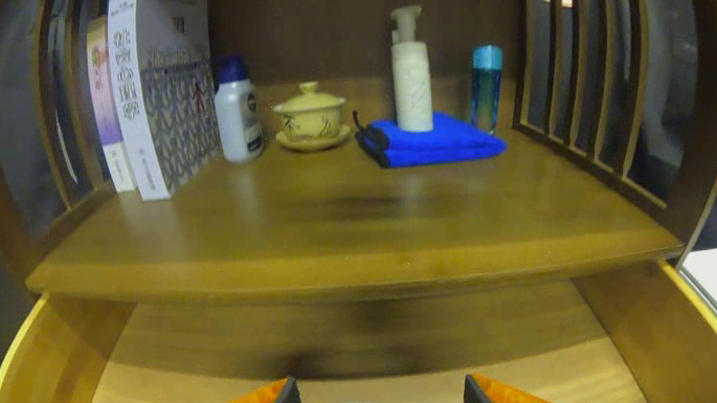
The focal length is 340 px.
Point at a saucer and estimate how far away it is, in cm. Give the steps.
Location: (318, 143)
Opposite edges: (279, 143), (351, 134)
Span in pixels = sqrt((351 - 279)^2 + (143 - 134)^2) = 73 px
Actual span ≈ 8.0 cm
Depth = focal length * actual span / span in pixels = 340 * 8.0 / 73 = 37.3 cm
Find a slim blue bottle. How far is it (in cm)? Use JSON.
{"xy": [486, 77], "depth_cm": 34.1}
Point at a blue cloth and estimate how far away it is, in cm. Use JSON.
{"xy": [402, 149], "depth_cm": 31.9}
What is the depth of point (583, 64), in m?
0.274
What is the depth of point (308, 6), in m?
0.341
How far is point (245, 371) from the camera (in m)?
0.252
